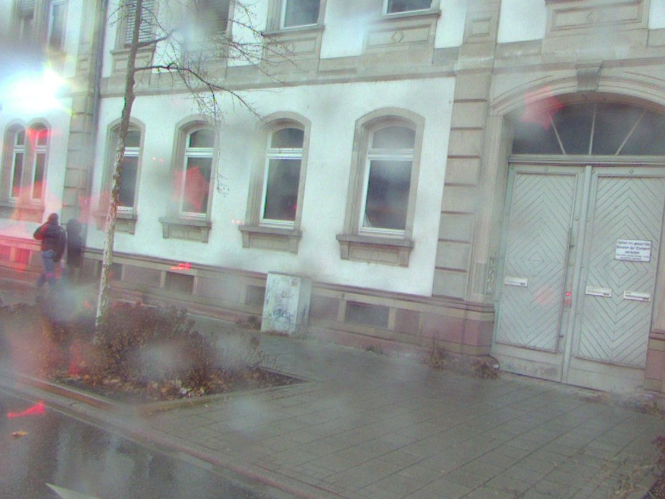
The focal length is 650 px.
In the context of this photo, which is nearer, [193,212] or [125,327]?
[125,327]

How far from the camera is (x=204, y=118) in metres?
13.8

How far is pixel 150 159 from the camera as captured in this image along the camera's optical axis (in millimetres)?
14834

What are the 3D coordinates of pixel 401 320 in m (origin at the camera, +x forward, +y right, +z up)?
(10.43, 1.13, -1.11)

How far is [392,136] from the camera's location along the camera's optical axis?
11113mm

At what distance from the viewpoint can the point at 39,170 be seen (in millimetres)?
17959

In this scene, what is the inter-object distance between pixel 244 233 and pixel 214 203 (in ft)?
3.68

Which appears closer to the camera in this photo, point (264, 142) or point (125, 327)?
point (125, 327)

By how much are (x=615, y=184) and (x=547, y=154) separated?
1.16m

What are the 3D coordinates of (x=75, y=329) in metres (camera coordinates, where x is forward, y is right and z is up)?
(7.30, -2.74, -0.84)

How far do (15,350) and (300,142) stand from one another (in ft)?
20.3

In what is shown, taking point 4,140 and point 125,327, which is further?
point 4,140

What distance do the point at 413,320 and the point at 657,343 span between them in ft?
12.2

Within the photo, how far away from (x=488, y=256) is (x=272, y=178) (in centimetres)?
491

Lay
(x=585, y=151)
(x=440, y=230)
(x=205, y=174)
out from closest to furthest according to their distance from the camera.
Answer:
(x=585, y=151) → (x=440, y=230) → (x=205, y=174)

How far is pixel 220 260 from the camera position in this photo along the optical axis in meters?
13.2

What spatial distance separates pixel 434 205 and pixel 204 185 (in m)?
5.21

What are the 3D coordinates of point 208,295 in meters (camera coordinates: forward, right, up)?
(13.29, -2.45, -0.89)

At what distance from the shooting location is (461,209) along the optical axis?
989 centimetres

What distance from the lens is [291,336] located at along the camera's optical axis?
11311 mm

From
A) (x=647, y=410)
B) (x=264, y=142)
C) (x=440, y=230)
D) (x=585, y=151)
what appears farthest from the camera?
(x=264, y=142)

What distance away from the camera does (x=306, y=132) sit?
39.5 feet

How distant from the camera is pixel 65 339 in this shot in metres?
7.59
